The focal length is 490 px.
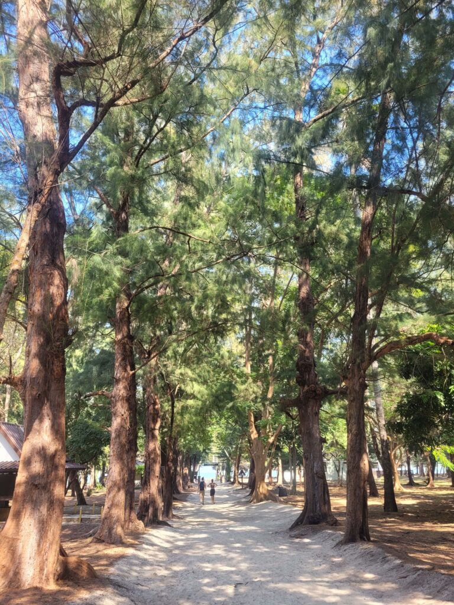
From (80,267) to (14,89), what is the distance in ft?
8.61

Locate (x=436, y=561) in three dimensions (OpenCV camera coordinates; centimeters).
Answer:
(323, 400, 752)

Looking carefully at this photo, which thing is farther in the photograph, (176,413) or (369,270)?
(176,413)

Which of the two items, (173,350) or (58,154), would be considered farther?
(173,350)

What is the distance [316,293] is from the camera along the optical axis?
1614 centimetres

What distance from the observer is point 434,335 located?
322 inches

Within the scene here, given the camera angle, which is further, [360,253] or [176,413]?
[176,413]

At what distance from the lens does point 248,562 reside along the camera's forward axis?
369 inches

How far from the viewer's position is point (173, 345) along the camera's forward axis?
47.7ft

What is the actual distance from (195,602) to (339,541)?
14.8 feet

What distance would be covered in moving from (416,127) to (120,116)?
16.5 ft

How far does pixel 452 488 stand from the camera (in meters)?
31.0

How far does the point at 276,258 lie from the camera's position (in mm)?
9414

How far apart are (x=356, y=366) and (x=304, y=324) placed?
3183 millimetres

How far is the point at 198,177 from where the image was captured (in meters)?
11.1

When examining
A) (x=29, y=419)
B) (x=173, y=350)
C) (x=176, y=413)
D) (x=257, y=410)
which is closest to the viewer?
(x=29, y=419)

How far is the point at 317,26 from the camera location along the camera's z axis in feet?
34.2

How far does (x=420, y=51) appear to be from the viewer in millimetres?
7148

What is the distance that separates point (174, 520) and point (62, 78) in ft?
55.3

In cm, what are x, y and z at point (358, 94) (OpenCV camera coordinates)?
(227, -359, 842)

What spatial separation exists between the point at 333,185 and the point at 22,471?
6573mm

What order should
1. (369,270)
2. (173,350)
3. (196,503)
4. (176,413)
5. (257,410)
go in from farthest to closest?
(196,503) > (257,410) > (176,413) > (173,350) > (369,270)

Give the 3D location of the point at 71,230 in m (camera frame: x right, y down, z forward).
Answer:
(-3.38, -1.58, 10.64)
